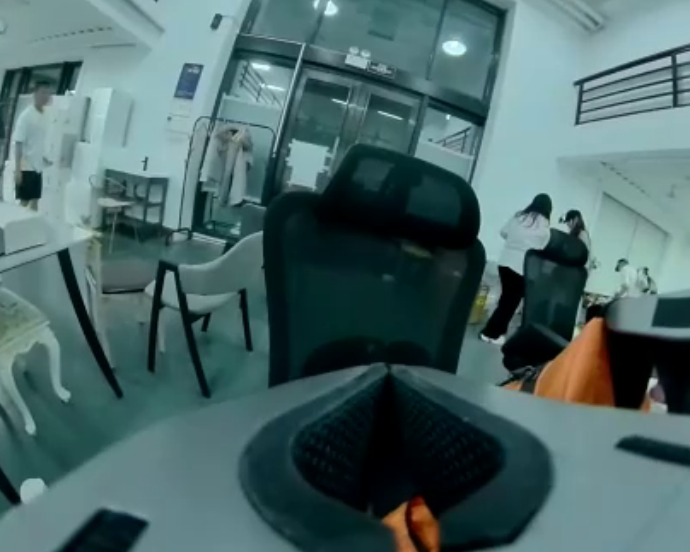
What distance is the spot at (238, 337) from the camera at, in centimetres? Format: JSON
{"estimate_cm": 168.9}
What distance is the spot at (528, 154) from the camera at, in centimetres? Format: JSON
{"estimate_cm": 267.2}
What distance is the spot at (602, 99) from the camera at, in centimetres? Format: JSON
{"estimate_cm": 194.7}
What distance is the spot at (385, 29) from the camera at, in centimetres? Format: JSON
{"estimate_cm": 254.2}
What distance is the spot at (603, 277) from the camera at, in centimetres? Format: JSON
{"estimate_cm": 327.5}
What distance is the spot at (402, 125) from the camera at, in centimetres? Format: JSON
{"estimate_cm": 292.8}
